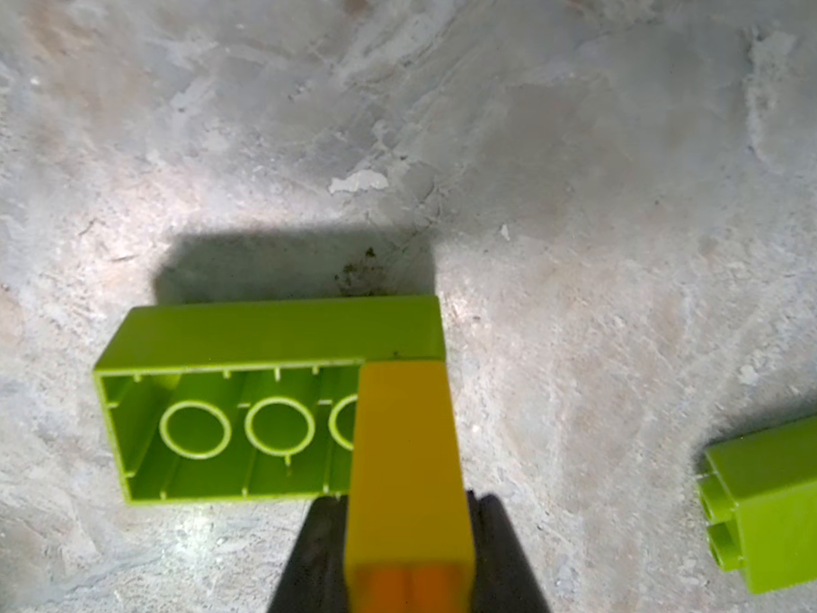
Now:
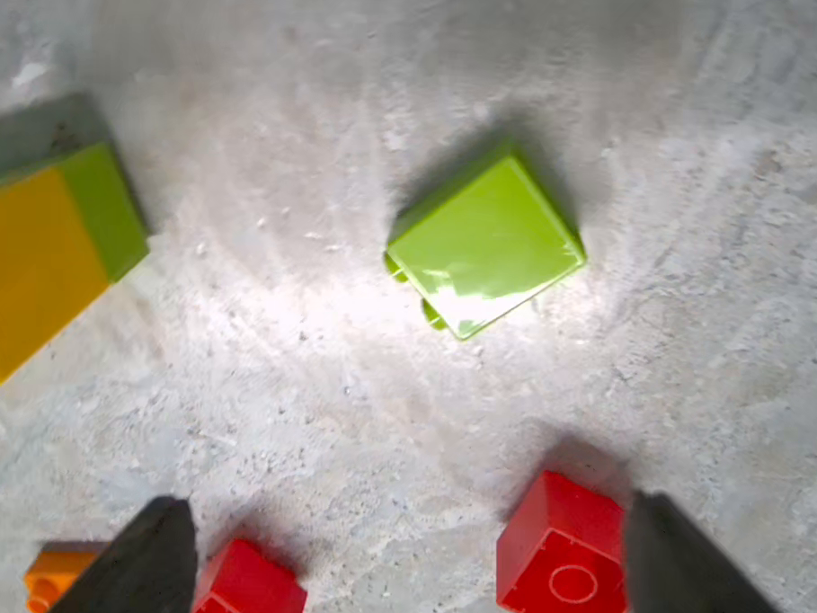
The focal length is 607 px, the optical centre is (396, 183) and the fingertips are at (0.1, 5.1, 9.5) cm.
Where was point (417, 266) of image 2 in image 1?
[759, 531]
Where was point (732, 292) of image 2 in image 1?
out of view
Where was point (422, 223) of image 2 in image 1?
[787, 487]
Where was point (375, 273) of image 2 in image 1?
[654, 487]
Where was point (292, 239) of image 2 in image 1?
[585, 436]
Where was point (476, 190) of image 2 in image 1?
out of view
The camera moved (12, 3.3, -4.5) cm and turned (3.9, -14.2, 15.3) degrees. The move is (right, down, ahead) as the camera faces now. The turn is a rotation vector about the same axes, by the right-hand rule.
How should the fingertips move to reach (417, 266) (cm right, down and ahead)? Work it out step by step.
In image 1: (759, 531)
Lens distortion: small
Corrected for the turn = (759, 531) rotated by (-3.9, 14.2, -15.3) degrees = (1148, 517)
Disparity in x = 1148 - 417 = 731 px
Pixels from centre = 1148 - 396 = 752 px
Depth = (focal length × move right - pixels from centre × move ahead) / disparity = (607 × 12 - 752 × (-4.5)) / 731 = (7284 - (-3384)) / 731 = 10668 / 731 = 14.6 cm
Right of the camera = (x - centre x) × depth / focal length = (417 - 396) × 14.6 / 607 = 0.5 cm
Down from the camera = (y - centre y) × depth / focal length = (266 - 183) × 14.6 / 607 = 2.0 cm
Offset = (right, down, depth) - fingertips = (0.5, 2.0, 14.6) - (0.1, 5.1, 9.5) = (0.4, -3.1, 5.1) cm
Between the fingers? no
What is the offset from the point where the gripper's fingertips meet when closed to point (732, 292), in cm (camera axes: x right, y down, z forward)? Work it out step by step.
In image 1: out of view, so can't triangulate
Depth by eye ≈ 16.0 cm
Right of the camera ≈ 8.8 cm
Down from the camera ≈ 2.7 cm
Offset = (right, down, depth) - fingertips = (8.8, 2.7, 16.0) - (0.1, 5.1, 9.5) = (8.7, -2.4, 6.5) cm
Between the fingers? no
